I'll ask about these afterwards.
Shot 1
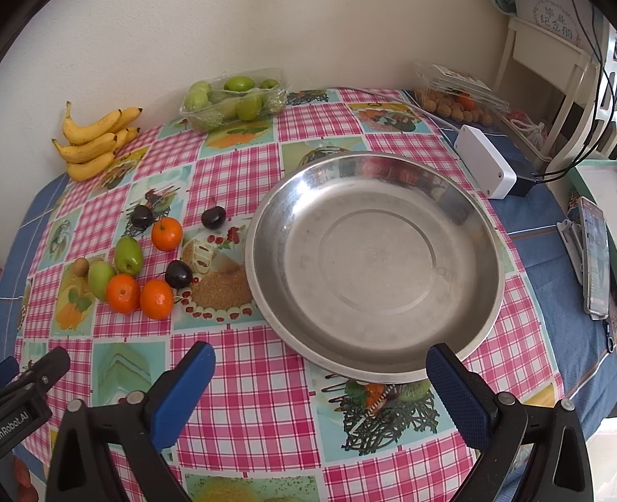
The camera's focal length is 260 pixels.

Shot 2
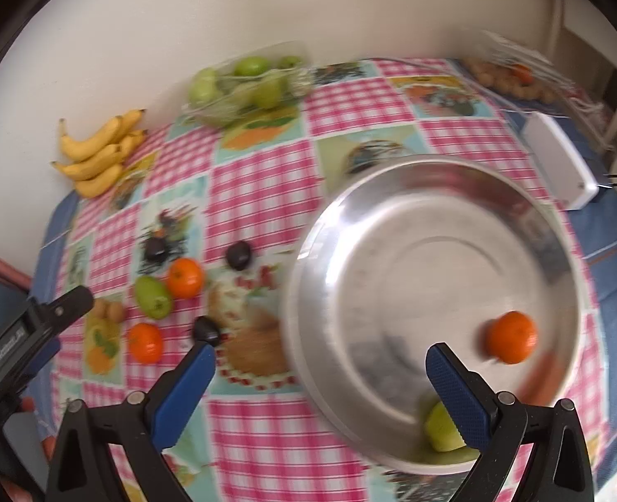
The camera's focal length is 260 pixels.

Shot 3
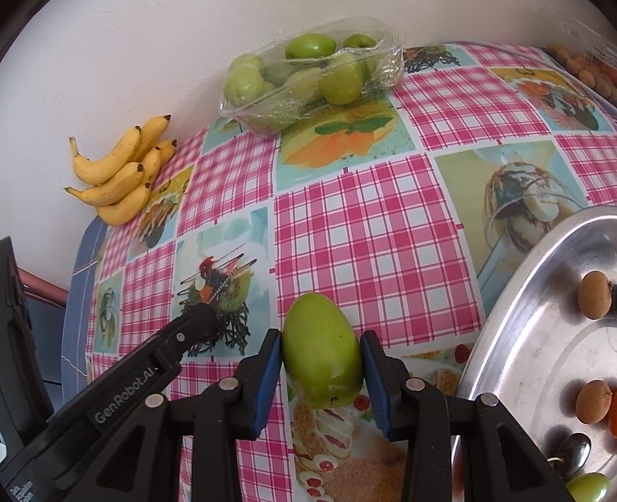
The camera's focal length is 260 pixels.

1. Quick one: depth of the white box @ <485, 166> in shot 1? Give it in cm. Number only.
26.3
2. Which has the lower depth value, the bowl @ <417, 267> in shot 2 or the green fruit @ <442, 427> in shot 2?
green fruit
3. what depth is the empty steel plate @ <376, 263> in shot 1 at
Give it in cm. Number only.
23.0
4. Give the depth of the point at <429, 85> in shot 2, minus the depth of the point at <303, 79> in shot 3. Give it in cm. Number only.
9.4
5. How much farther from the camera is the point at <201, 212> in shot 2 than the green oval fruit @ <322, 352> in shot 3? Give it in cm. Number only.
16.2
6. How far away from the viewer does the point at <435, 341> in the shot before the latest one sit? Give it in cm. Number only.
15.8
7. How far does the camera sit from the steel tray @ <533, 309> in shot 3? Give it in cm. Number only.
9.1
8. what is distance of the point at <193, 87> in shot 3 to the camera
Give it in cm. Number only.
28.4
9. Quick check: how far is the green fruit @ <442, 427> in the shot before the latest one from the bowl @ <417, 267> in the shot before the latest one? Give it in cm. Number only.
11.9
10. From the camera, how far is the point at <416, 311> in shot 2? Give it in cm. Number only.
17.1
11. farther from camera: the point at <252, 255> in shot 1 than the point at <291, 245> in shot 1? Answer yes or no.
No
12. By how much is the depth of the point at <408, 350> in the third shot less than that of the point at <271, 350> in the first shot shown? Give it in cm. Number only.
7.2
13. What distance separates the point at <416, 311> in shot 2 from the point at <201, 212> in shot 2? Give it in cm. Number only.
23.3
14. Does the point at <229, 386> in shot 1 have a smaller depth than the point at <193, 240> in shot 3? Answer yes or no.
Yes
